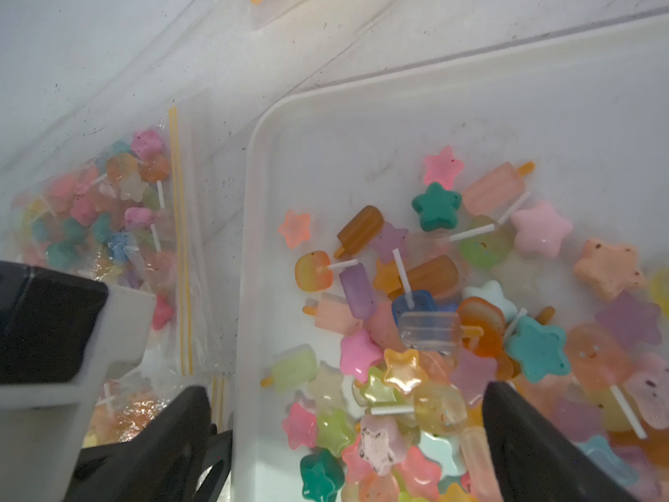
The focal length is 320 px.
Along the gripper's pointing direction, the white tray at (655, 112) lies ahead of the fingertips by 3.3 inches.
In the gripper's frame, the white tray sits relative to its pointing line, up or down, at 2.5 inches up.
From the end effector fingertips to the ziploc bag at (104, 223) it is 9.4 inches.
To bring the tool in line with the white tray, nudge it right.
